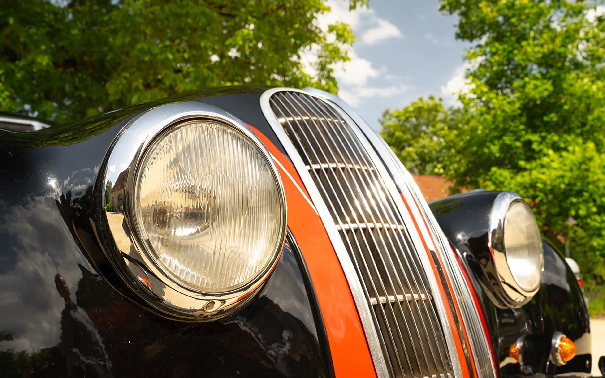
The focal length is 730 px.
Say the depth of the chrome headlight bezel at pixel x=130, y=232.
About 77.5 cm from the camera.

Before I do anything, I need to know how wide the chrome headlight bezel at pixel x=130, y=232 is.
I'd put it at 23.5 cm.

